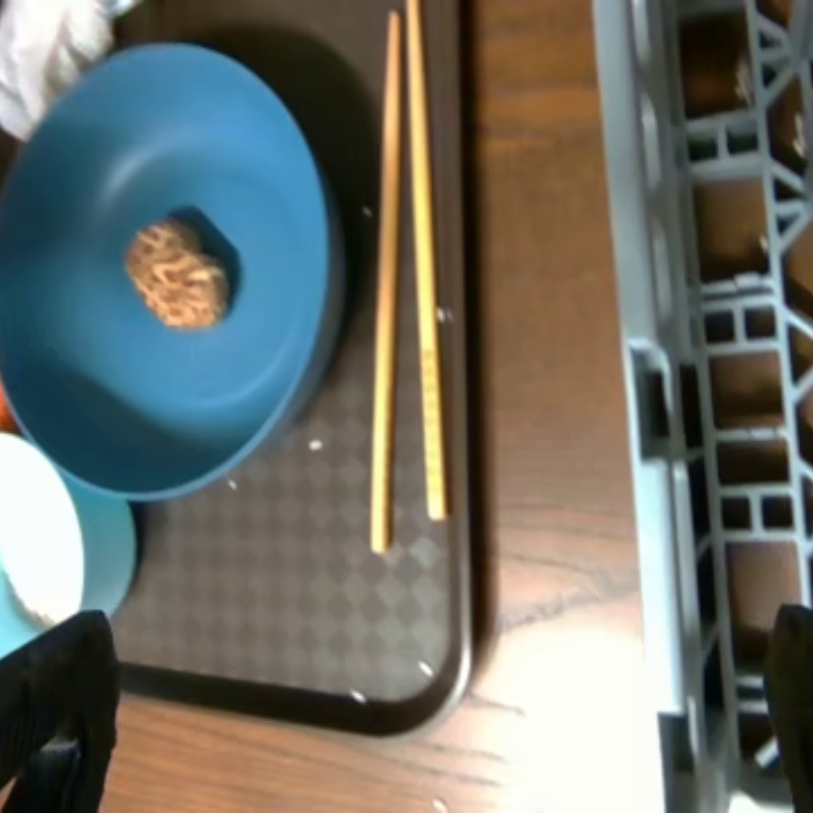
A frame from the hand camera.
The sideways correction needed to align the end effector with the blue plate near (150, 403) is 6.1 inches to the left.
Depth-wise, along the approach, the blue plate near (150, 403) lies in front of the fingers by 10.7 inches.
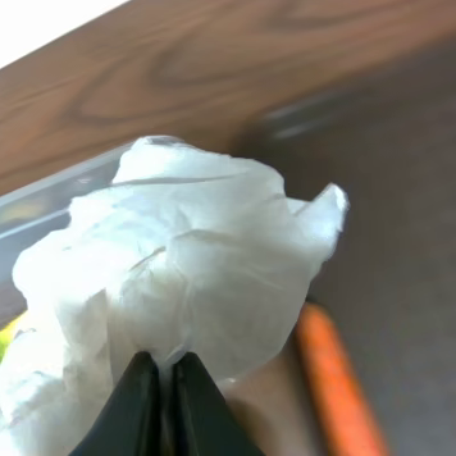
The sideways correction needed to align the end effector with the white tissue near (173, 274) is 0.1 inches to the right.
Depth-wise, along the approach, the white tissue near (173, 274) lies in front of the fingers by 0.3 inches.
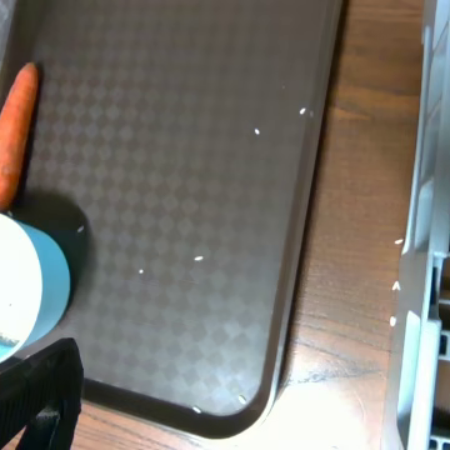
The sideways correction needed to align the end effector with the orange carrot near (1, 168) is 9.4 inches to the left.
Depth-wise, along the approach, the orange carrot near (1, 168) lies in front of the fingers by 10.4 inches.
